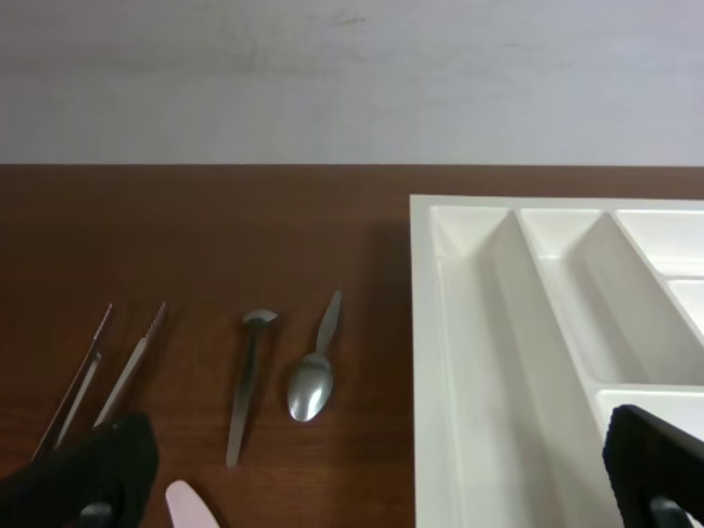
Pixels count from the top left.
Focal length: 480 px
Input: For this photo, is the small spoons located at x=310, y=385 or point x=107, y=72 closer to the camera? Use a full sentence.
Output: The small spoons located at x=310, y=385 and point x=107, y=72 differ in depth, and the closer of them is the small spoons located at x=310, y=385.
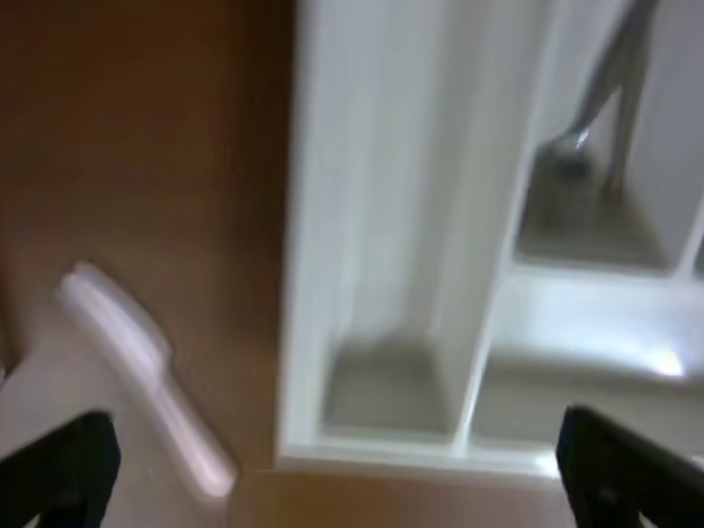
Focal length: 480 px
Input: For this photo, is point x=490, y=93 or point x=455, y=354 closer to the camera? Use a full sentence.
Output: Point x=490, y=93 and point x=455, y=354 differ in depth, and the closer of them is point x=490, y=93.
